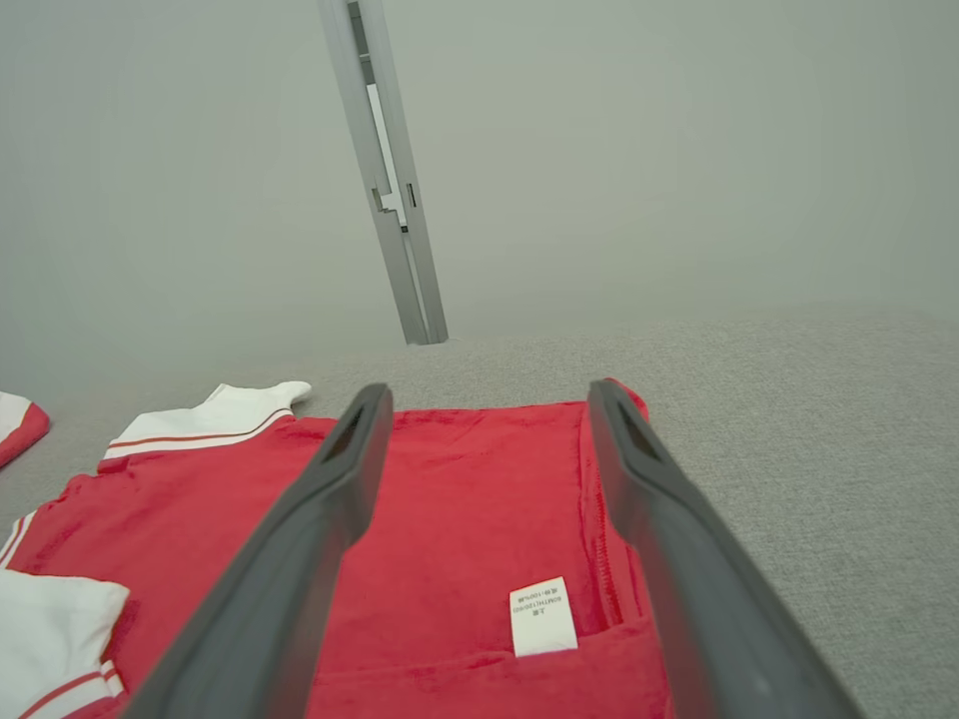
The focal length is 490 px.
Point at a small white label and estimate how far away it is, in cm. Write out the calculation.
Location: (536, 602)
Edges: (536, 584), (546, 651)
Size in the image = sqrt((546 - 536)^2 + (651 - 584)^2) = 68 px
Physical size: about 2.8 cm
Depth = focal length * physical size / size in the image = 490 * 2.8 / 68 = 20.2 cm
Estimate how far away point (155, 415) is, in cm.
41.2
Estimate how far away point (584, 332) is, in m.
0.495
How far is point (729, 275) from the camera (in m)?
0.769
